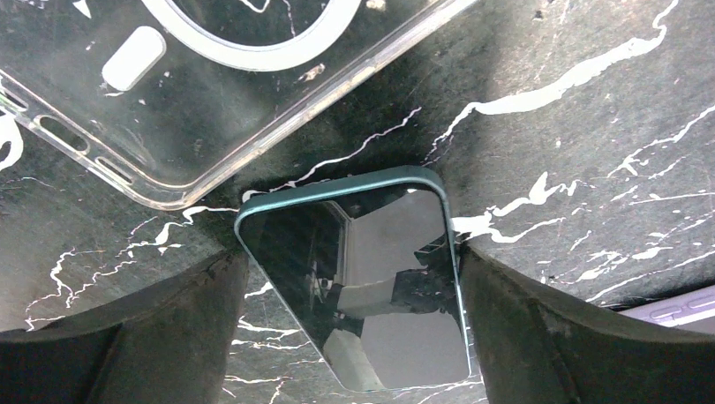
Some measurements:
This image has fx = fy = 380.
Q: Is the camera more than 5.8 centimetres away from point (203,57)?
a. Yes b. No
A: a
Q: Do you think point (125,120) or point (264,353) is closer to the camera?
a. point (264,353) b. point (125,120)
A: b
Q: In this image, is point (190,52) over 5 centimetres away from the camera?
a. Yes b. No
A: a
Q: In terms of depth, which comes first from the camera: point (225,103) or point (169,348)?
a. point (169,348) b. point (225,103)
A: a
